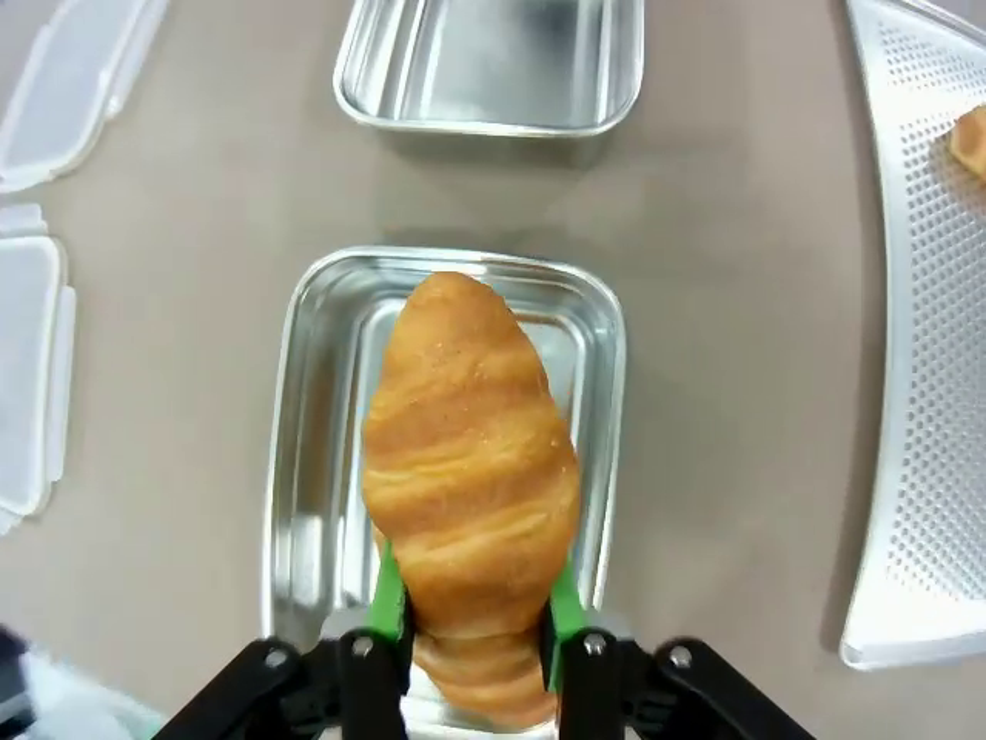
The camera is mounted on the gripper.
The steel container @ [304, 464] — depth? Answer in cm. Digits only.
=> 22
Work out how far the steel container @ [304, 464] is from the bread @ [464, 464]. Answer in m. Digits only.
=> 0.13
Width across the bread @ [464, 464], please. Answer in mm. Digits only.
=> 47
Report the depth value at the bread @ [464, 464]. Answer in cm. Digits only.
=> 11
